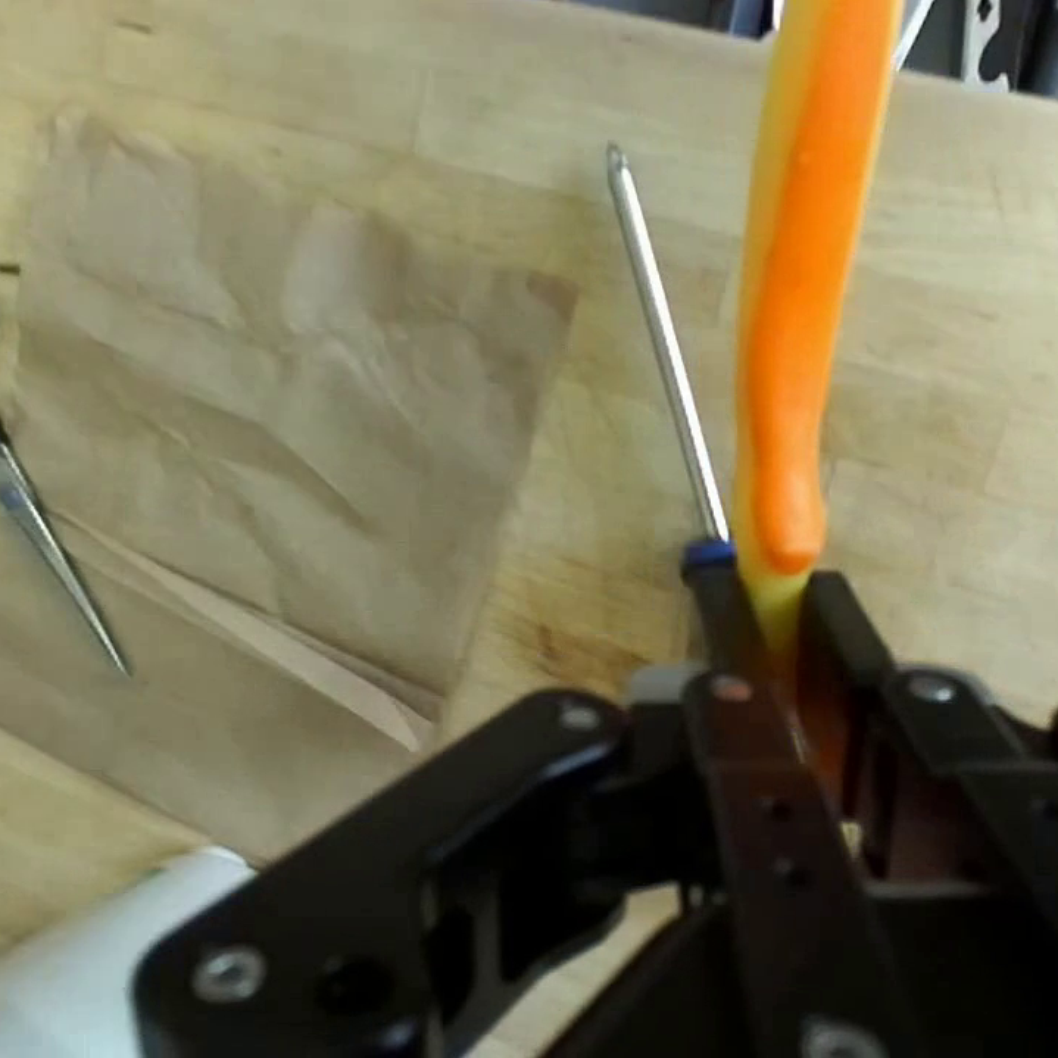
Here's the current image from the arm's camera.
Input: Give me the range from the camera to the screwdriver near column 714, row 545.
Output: About 0.278 metres
